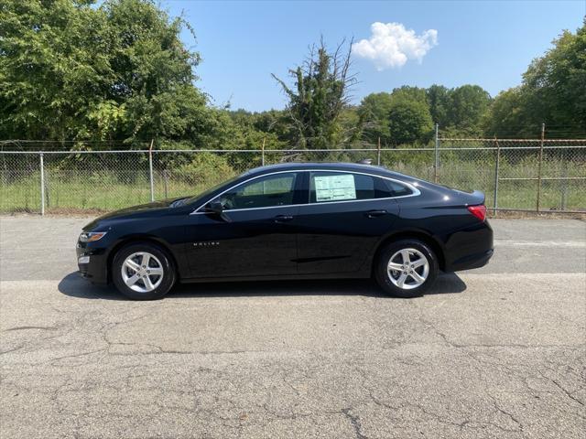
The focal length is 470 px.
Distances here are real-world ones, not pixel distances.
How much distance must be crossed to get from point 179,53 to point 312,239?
17.4m

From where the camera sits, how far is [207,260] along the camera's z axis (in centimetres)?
534

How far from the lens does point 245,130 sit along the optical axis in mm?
28906

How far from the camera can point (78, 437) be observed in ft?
9.19

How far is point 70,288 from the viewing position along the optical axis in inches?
233

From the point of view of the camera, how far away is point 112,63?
19.3 m

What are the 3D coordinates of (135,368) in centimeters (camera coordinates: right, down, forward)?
(-122, 116, 370)

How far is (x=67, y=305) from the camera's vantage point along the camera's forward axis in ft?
17.2

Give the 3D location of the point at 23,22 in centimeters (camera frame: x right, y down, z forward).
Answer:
(-1049, -768, 1844)

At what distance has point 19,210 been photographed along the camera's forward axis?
12758mm

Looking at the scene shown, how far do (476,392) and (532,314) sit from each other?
6.51 ft

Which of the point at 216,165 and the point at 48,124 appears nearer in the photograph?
the point at 216,165

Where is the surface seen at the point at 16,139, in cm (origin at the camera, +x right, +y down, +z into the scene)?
(-1165, -338, 2000)

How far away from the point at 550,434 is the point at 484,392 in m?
0.53

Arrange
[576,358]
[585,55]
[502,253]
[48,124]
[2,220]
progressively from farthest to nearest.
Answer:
[585,55]
[48,124]
[2,220]
[502,253]
[576,358]

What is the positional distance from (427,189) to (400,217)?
20.2 inches

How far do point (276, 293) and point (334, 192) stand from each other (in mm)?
1374

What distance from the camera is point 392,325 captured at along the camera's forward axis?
4570mm

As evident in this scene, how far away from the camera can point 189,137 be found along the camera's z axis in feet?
66.8

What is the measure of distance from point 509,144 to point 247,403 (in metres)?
34.5

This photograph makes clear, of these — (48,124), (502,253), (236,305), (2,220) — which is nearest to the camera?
(236,305)

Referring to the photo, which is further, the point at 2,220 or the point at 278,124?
the point at 278,124

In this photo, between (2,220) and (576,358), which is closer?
(576,358)
